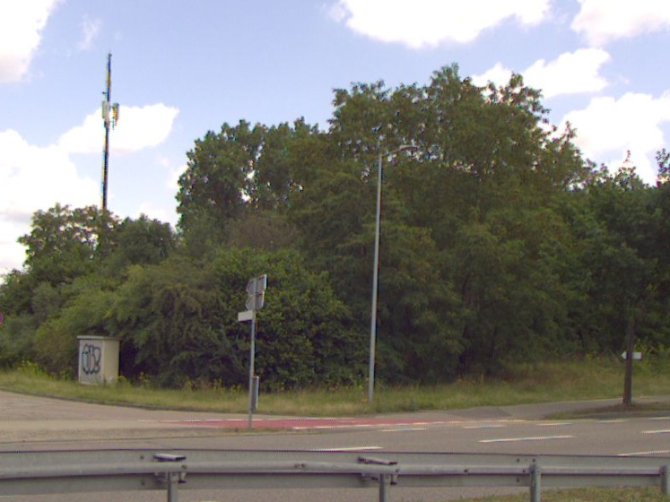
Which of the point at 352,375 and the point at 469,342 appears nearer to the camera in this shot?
the point at 352,375

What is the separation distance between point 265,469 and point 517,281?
108 feet

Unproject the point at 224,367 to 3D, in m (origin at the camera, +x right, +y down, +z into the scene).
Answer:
(-4.24, 4.30, 33.29)

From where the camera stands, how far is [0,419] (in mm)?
18690

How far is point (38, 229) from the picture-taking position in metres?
51.2

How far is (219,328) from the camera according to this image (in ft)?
110

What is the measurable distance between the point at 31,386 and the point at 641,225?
21765mm

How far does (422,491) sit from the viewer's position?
1010 centimetres

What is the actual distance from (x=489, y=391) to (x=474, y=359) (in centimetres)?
1025

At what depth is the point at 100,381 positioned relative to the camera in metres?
30.9

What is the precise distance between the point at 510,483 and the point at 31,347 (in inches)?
1417

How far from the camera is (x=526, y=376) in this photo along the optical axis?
1442 inches

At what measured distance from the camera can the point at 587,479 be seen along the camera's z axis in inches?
400

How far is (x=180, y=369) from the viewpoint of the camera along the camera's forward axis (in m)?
33.4

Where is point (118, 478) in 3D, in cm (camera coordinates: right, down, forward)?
(-166, 166, 651)

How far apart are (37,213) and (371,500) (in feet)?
153

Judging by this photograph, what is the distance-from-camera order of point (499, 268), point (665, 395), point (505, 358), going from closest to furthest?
1. point (665, 395)
2. point (499, 268)
3. point (505, 358)

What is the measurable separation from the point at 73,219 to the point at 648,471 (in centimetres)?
4812

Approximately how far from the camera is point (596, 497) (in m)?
8.89

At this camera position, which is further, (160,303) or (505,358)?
(505,358)

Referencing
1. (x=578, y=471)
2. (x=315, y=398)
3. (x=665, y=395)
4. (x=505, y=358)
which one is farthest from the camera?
(x=505, y=358)

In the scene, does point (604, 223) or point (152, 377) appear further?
point (152, 377)

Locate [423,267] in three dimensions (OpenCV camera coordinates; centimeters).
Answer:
(354, 71, 3667)
